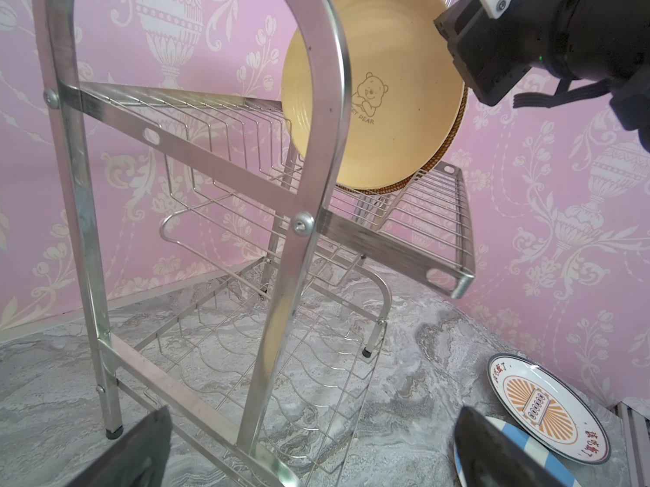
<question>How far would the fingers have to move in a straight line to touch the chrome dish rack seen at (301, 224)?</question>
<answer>Approximately 7.0cm.</answer>
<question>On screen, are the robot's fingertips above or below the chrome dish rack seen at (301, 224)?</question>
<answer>Below.</answer>
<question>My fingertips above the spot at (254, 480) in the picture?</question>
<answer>Yes.</answer>
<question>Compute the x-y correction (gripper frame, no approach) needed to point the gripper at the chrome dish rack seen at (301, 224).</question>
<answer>Left: 0.5cm, up: 4.3cm.</answer>
